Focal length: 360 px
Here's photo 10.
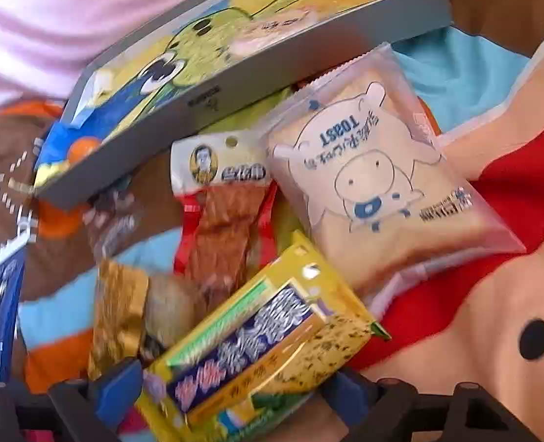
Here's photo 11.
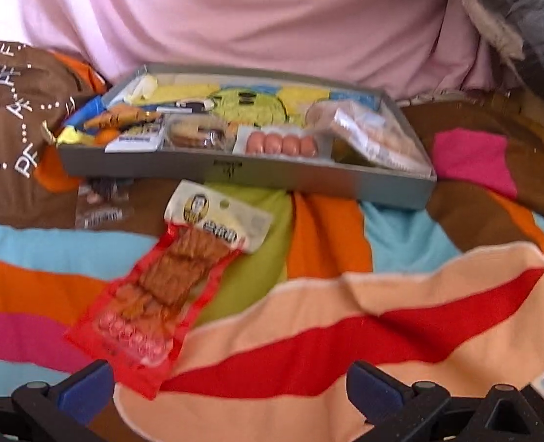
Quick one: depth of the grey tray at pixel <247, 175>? 30.5 centimeters
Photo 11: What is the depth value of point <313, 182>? 30.7 centimeters
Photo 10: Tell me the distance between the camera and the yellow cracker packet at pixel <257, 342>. 11.9 centimeters
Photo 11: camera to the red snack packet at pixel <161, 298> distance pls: 23.8 centimeters
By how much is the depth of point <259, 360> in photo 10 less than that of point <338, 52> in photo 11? 38.3 centimeters
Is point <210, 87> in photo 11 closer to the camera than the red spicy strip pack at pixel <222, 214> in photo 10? no
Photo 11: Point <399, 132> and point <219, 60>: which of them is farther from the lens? point <219, 60>
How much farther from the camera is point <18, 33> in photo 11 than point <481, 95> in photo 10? 24.6 centimeters
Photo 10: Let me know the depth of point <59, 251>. 29.3 centimeters
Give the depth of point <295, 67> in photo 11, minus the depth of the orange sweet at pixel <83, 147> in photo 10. 24.2 centimeters
